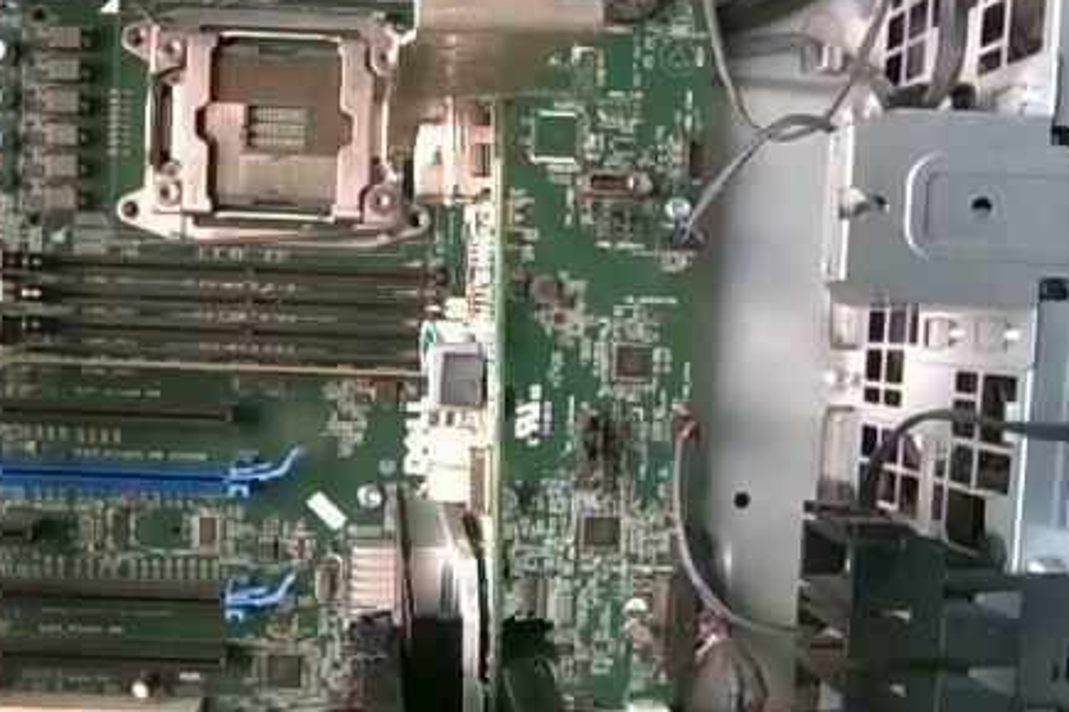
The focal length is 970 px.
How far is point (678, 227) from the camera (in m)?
0.315
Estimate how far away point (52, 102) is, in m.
0.314
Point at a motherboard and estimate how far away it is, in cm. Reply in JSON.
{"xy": [235, 319], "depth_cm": 32.1}
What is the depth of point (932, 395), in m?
0.296
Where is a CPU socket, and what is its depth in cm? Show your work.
Pixel: (267, 109)
Endpoints: (272, 241), (277, 14)
Span in pixels = sqrt((277 - 272)^2 + (241 - 14)^2) = 227 px
Actual span: about 7.4 cm
Depth = focal length * actual span / span in pixels = 970 * 7.4 / 227 = 31.6 cm
